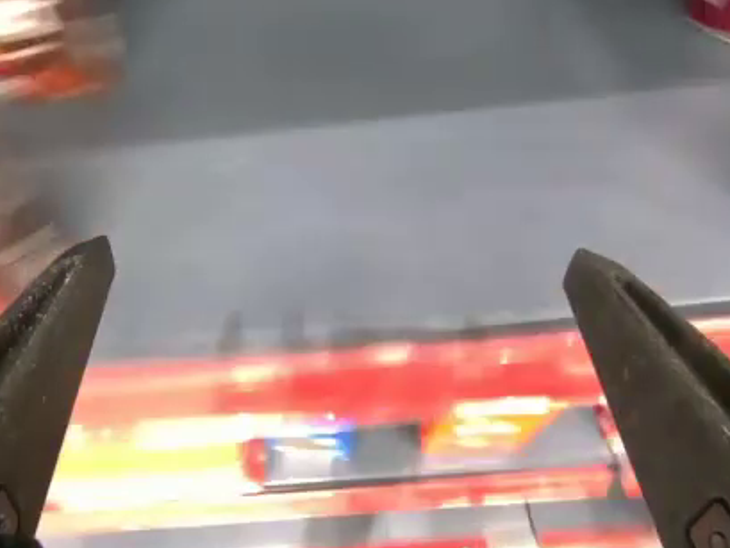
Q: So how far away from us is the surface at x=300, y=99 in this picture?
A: ~33.3 centimeters
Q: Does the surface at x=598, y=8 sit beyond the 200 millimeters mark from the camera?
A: yes
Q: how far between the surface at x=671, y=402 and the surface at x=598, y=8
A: ~33.7 centimeters
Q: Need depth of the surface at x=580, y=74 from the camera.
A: ~34.2 centimeters
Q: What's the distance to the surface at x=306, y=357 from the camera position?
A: ~25.9 centimeters
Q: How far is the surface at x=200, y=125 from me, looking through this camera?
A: ~32.4 centimeters
